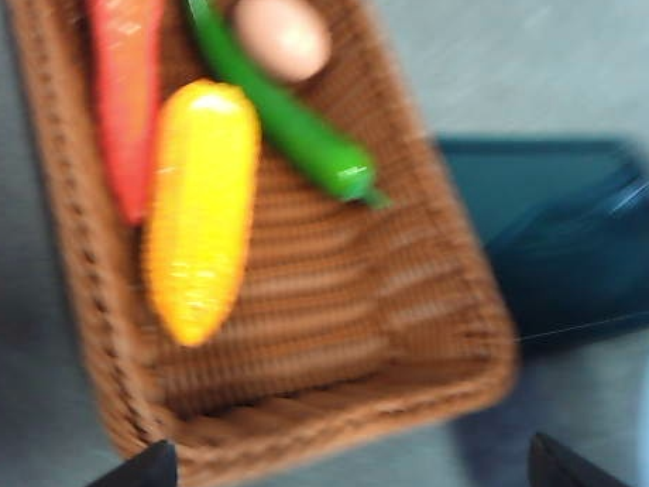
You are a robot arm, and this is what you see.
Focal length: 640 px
Which way, left or right, should a helper shove the pinkish egg-like ball, as seen by the camera, so the gap between it and the gripper grows? -> left
To slide the pinkish egg-like ball toward the red-orange carrot, which way should I push it, left or right, from the camera's view? -> left
If the gripper is at the image centre, which way, right or left, must it move in the image to get away from the yellow-orange corn? -> right
With y pointing up, when moving the mouse from the yellow-orange corn to the green pepper at pixel <281, 109>, is the vertical offset negative or positive? -> positive
Suppose the green pepper at pixel <281, 109> gets carried past the red-orange carrot to its far side. Would it go right or left across the image? -> left
